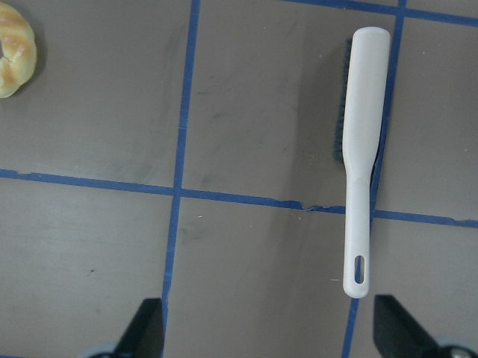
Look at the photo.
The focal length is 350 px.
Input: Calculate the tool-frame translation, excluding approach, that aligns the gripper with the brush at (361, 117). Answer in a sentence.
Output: To center the brush at (361, 117) on the tool axis, the gripper moves 0.112m to the right and 0.104m up.
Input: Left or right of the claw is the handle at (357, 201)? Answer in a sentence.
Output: The lateral correction needed for the handle at (357, 201) is to the right.
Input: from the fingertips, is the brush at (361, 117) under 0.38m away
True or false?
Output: true
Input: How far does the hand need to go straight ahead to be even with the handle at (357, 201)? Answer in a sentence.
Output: The forward offset of the handle at (357, 201) from the gripper's fingertips along the tool axis is 0.200m.
